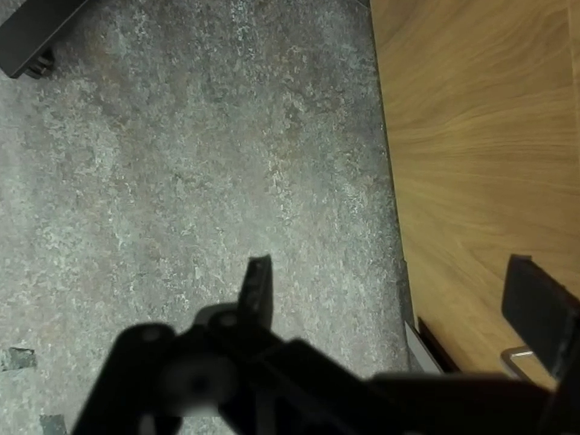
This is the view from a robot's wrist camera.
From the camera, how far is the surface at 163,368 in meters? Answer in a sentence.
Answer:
The surface at 163,368 sits 0.099 metres from the camera.
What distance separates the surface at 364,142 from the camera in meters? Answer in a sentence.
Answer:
In this image, the depth of the surface at 364,142 is roughly 0.862 metres.
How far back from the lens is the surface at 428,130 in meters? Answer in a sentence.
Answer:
The camera depth at the surface at 428,130 is 0.641 metres.
